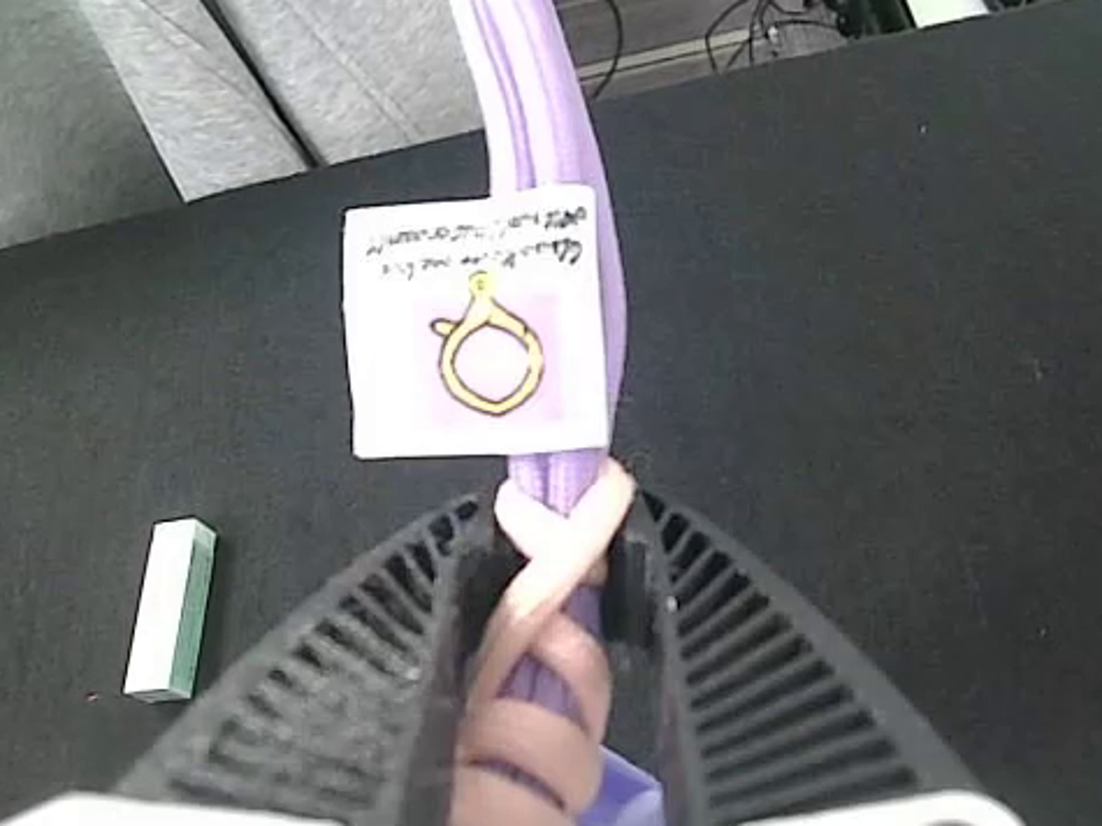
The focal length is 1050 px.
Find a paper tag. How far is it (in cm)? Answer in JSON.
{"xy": [467, 295], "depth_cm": 12.3}
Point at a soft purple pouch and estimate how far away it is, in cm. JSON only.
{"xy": [539, 135], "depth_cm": 13.5}
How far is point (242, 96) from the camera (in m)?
0.491
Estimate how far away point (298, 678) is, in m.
0.100
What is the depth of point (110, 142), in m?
0.528
